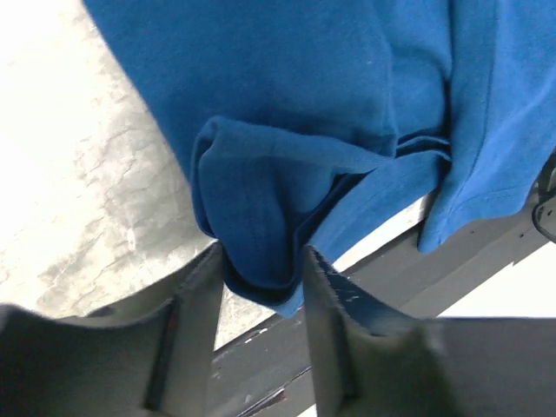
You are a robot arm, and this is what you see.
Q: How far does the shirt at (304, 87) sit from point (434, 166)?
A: 0.106 meters
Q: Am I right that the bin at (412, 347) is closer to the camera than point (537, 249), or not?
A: Not in frame
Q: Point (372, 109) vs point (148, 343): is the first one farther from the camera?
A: Yes
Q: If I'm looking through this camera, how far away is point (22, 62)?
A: 0.105 meters
